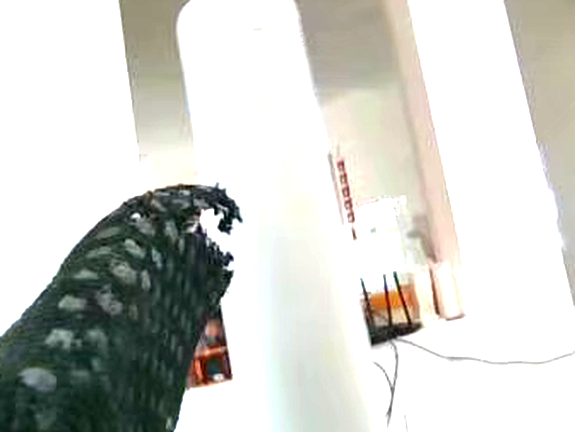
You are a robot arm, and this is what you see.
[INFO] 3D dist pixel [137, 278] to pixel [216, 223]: 2.4 centimetres.
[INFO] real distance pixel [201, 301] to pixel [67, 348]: 2.4 centimetres.
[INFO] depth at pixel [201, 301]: 8.9 centimetres.
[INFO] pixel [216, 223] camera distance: 9.8 centimetres.
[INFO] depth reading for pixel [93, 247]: 7.8 centimetres.
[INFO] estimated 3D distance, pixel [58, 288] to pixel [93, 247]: 0.7 centimetres.
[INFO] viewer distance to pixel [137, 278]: 7.6 centimetres.
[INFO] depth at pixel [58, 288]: 7.3 centimetres.
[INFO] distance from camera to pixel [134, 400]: 7.0 centimetres.
